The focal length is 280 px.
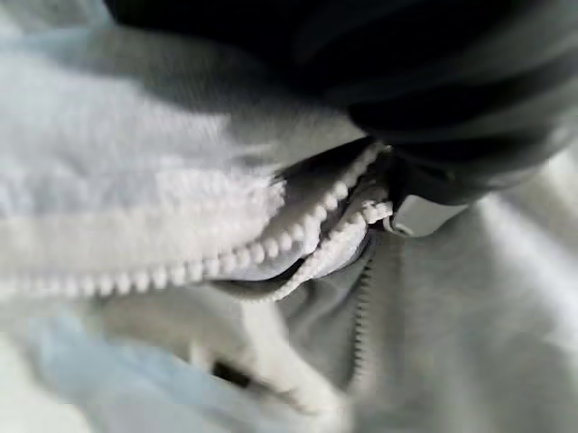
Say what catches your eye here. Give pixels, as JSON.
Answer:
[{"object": "dark cover", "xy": [434, 72]}]

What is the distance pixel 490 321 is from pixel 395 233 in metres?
0.04

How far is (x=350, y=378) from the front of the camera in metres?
0.15

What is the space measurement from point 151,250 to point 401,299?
0.10 metres

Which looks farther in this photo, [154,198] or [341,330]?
[341,330]

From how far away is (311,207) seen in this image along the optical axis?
79 millimetres

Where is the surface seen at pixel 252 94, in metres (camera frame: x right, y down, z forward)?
(-0.009, -0.030, 0.061)

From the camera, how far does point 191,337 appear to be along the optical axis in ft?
0.50

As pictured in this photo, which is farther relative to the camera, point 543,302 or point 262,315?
point 262,315

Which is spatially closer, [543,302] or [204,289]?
[543,302]

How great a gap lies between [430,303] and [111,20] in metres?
0.14

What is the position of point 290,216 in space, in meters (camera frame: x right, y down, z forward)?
(-0.001, -0.004, 0.078)

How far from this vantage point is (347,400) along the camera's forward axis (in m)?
0.16

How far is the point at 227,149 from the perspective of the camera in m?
0.06

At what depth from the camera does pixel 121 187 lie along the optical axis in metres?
0.06

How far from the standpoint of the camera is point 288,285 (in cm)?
10.0

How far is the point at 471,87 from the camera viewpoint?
0.151 ft
